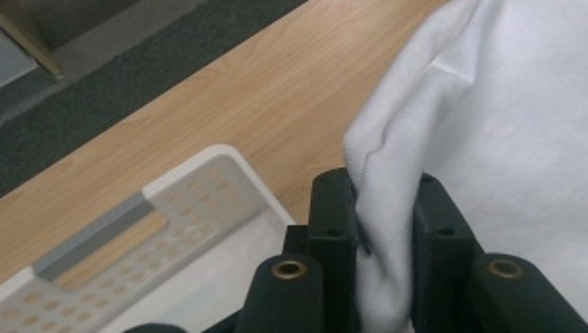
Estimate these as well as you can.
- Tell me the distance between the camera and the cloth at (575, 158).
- Looks like 8.9 centimeters.
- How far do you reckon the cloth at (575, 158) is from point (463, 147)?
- 2.5 centimeters
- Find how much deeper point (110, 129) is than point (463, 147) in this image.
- It's 33.7 centimeters deeper.
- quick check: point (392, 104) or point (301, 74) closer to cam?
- That would be point (392, 104).
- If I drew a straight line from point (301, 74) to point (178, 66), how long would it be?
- approx 103.5 centimeters
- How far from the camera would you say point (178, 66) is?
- The depth is 135.6 centimeters.
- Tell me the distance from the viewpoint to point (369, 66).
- Maybe 40.1 centimeters.
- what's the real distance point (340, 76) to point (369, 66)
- Straight line: 2.9 centimeters.
